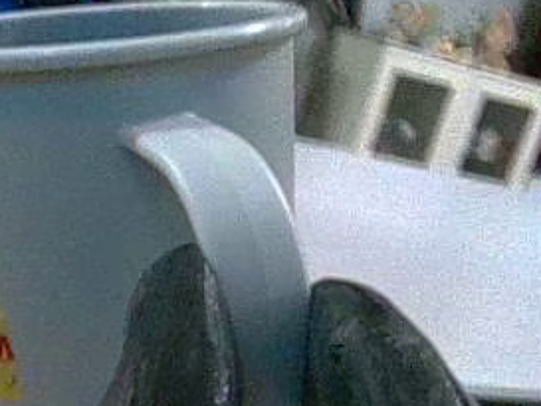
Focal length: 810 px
<question>Can you tell if the mug at (52, 214) is more than 28 cm away from the camera?</question>
<answer>No.</answer>
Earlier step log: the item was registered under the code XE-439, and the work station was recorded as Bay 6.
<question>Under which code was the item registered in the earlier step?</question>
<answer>XE-439</answer>
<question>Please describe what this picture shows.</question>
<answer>A close-up view shows two dark gripper fingers positioned around the handle of a grey metal mug, with a white surface and a pale object bearing dark rectangular panels in the background.</answer>
<question>Work out how far point (100, 96) is from the camera's viewpoint. Answer in centimetres. Round it.</question>
<answer>Around 11 cm.</answer>
<question>27 cm: is point (157, 82) farther than that from the camera?</question>
<answer>No.</answer>
<question>Point (252, 260) or point (252, 100), which one's closer?</question>
<answer>Closer: point (252, 260)</answer>
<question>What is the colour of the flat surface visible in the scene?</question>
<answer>White</answer>
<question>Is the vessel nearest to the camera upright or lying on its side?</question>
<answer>Upright</answer>
